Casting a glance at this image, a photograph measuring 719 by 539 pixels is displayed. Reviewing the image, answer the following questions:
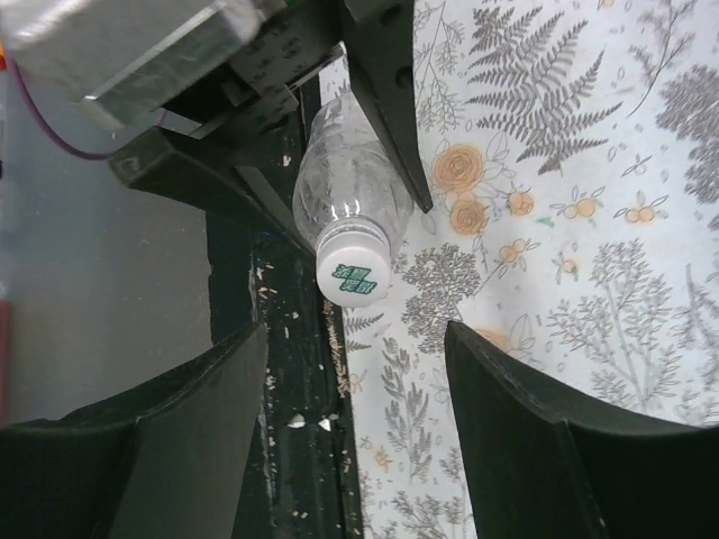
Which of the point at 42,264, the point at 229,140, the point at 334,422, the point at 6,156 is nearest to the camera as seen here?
the point at 229,140

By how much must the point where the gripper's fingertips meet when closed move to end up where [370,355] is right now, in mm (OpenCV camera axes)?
(10, 46, 208)

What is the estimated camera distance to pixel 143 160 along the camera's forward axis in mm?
135

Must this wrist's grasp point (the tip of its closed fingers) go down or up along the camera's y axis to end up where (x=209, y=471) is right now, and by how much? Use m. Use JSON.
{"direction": "down", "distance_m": 0.023}

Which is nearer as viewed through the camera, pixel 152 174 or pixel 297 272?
pixel 152 174

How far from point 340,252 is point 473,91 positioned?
25.2 cm

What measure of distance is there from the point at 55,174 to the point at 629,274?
0.67m

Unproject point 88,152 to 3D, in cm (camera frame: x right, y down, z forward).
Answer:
(-34.8, -15.7, 56.0)

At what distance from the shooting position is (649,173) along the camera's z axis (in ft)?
0.96

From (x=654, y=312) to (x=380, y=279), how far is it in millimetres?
212

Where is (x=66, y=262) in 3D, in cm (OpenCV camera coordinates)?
(-36.5, -1.5, 54.4)

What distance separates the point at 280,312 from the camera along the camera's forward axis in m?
0.40

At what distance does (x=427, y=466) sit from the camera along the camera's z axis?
1.068 feet

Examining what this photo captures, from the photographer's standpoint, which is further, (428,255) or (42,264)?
(42,264)

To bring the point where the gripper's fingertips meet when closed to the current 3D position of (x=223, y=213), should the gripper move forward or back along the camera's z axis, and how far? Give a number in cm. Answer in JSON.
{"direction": "forward", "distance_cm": 3.1}

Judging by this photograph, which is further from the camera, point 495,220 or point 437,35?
point 437,35

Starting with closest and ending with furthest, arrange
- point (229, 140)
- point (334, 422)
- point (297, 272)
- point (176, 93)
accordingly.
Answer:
point (176, 93) < point (229, 140) < point (334, 422) < point (297, 272)

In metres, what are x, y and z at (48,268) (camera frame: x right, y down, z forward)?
(-0.398, -0.007, 0.559)

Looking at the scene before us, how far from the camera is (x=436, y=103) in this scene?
1.197 ft

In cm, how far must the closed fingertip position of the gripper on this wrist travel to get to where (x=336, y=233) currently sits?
4.8

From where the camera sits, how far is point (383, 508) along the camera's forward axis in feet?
1.10

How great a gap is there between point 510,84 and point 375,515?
13.76 inches

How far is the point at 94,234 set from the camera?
52.9 cm

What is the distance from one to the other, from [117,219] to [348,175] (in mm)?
420

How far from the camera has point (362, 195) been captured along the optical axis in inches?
7.74

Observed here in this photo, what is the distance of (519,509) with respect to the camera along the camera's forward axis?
0.264 ft

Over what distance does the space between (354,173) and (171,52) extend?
4.92 inches
